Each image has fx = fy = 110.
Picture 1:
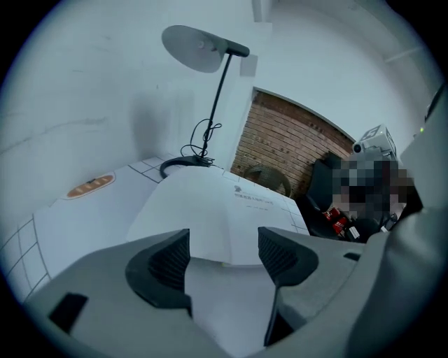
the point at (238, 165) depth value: 137.4 centimeters
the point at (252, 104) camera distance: 105.0 centimeters
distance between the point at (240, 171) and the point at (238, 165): 9.1 centimeters
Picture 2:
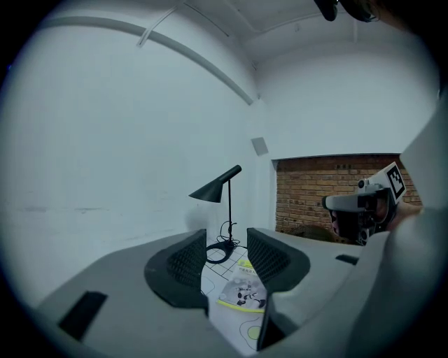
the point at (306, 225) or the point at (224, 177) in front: the point at (224, 177)
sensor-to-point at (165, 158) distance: 50.6 centimeters
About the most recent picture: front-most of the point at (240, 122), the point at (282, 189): the point at (240, 122)
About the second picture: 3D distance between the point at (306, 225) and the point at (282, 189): 52.2 centimeters
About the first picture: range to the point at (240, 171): 139.9 centimeters
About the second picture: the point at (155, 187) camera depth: 46.4 centimeters
